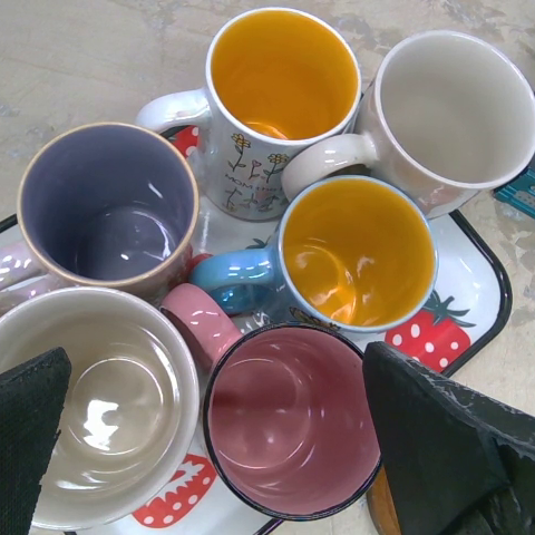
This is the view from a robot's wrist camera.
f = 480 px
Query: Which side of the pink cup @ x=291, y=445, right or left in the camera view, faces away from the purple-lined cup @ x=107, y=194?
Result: right
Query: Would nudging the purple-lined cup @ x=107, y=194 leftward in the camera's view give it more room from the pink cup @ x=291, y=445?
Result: yes
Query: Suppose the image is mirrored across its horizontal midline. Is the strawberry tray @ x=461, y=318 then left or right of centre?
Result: right
